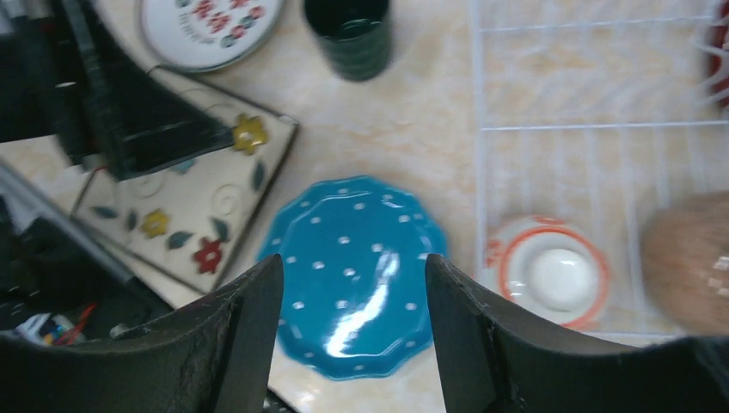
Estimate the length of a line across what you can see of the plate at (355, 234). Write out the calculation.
Real size ≈ 19.2 cm
Opposite edges: (342, 180), (370, 376)
Apparent size = √((370 − 342)² + (376 − 180)²) = 198 px
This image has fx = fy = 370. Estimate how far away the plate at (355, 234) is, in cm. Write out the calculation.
Distance from the camera = focal length × real size / apparent size = 370 × 19.2 / 198 = 35.9 cm
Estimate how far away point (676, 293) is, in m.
0.291
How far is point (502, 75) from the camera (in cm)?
40.1
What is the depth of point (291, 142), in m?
0.424
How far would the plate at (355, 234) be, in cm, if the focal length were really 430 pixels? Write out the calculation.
Distance from the camera = focal length × real size / apparent size = 430 × 19.2 / 198 = 41.7 cm
